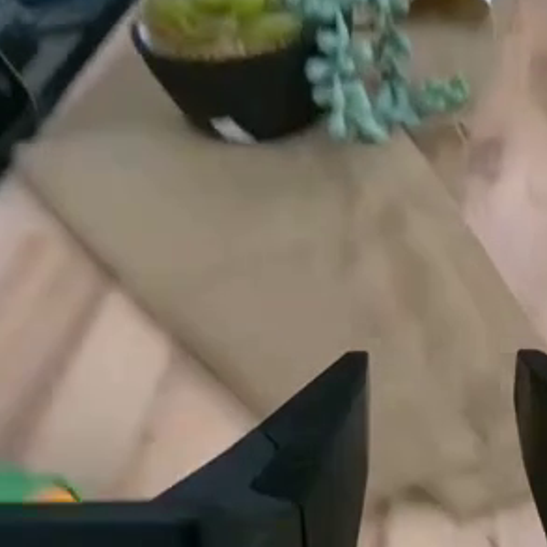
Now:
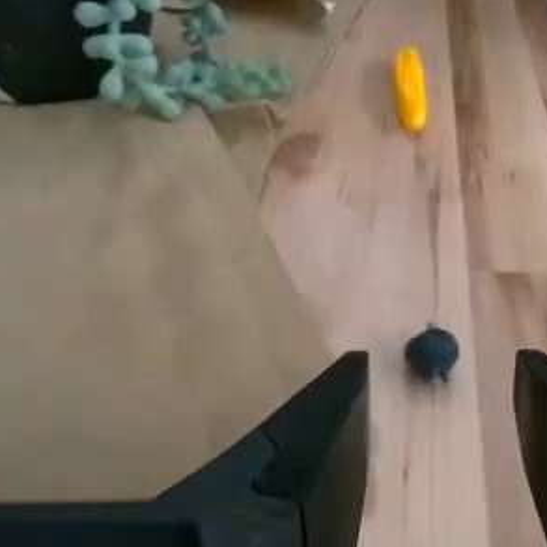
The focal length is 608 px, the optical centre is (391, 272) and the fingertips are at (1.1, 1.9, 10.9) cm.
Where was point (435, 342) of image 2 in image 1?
out of view
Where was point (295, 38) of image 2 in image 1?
[461, 34]
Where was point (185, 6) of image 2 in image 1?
[374, 34]
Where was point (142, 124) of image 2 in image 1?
[359, 150]
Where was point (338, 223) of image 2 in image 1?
[532, 223]
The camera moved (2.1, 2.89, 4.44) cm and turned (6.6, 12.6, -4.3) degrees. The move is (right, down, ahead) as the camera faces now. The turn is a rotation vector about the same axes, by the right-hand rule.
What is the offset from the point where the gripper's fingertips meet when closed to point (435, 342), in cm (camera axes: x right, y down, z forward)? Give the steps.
Match in image 1: out of view, so can't triangulate
Estimated depth ≈ 16.5 cm
Right of the camera = (x - centre x) · depth / focal length = (435 - 391) · 16.5 / 608 = 1.2 cm
Down from the camera = (y - centre y) · depth / focal length = (342 - 272) · 16.5 / 608 = 1.9 cm
From the fingertips = (right, down, depth) - fingertips = (1.2, 1.9, 16.5) - (1.1, 1.9, 10.9) = (0.1, 0.0, 5.6) cm
Between the fingers? no
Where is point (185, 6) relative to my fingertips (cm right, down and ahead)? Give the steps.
Match in image 1: (374, 34)
Lens distortion: small
Corrected for the turn = (374, 34) rotated by (-6.6, -12.6, 4.3) degrees = (256, 101)
Disparity in y = 101 - 6 = 95 px
Pixels from centre = 101 - 272 = -171 px
Depth = (focal length · move down - pixels from centre · move ahead) / disparity = (608 · 2.89 - (-171) · 4.44) / 95 = (1757.12 - (-759.24)) / 95 = 2516.36 / 95 = 26.5 cm
Right of the camera ≈ -9.1 cm
Down from the camera ≈ -11.7 cm
From the fingertips = (right, down, depth) - fingertips = (-9.1, -11.7, 26.5) - (1.1, 1.9, 10.9) = (-10.2, -13.6, 15.6) cm
Between the fingers? no
